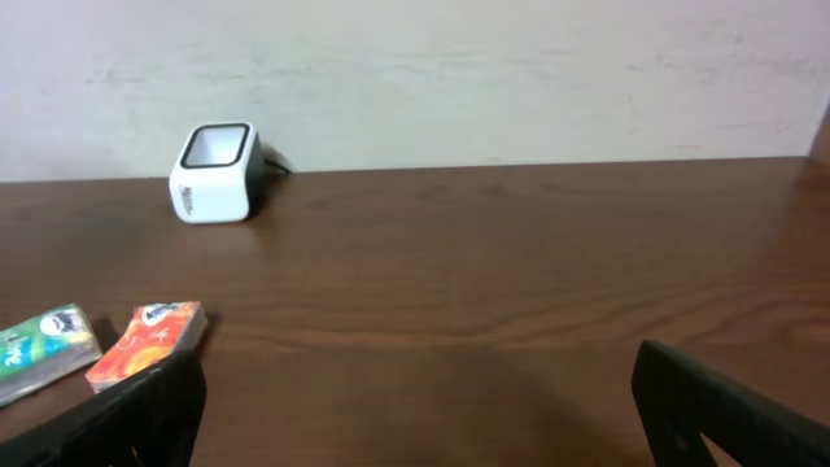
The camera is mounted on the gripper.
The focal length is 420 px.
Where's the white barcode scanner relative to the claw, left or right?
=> Left.
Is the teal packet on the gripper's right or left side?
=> Left.
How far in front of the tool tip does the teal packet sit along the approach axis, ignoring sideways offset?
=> Approximately 16.4 cm.
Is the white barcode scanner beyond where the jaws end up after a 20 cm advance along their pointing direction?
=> Yes.
